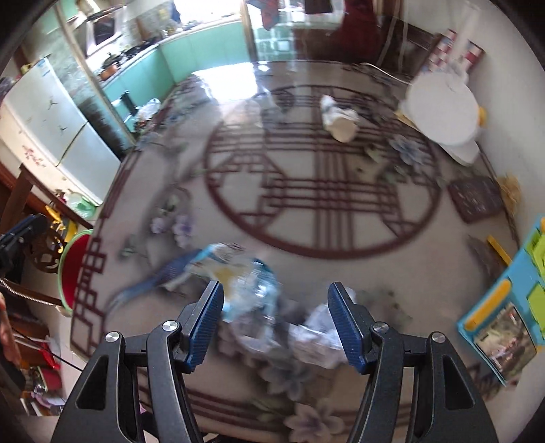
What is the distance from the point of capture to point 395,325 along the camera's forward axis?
199mm

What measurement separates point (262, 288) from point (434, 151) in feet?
1.315

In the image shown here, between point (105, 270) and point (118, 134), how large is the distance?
1.868 meters

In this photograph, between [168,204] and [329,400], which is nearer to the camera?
[329,400]

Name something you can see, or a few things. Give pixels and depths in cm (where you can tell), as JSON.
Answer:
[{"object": "colourful toy box", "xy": [508, 307]}, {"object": "tipped paper cup", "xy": [339, 118], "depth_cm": 28.1}, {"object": "dark coaster", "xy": [475, 199]}, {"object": "crumpled plastic wrapper", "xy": [245, 290], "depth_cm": 21.9}, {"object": "crumpled paper ball", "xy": [318, 336], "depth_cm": 15.6}]

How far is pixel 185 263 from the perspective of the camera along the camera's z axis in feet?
0.865

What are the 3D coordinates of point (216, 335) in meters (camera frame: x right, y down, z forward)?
(-0.067, 0.124, 0.220)

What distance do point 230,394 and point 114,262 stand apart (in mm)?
274

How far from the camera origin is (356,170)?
294mm

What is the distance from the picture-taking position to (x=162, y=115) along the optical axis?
449 mm

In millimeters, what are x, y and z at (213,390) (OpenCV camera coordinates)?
(-71, 190, 190)

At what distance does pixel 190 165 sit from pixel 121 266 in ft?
0.692

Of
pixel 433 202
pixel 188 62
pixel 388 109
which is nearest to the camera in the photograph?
pixel 433 202

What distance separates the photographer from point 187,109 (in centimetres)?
43.7

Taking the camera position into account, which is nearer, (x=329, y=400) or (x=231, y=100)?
(x=329, y=400)

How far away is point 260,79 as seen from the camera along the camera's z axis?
0.459 m

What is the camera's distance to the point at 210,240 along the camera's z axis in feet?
0.897

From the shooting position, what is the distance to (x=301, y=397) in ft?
0.586
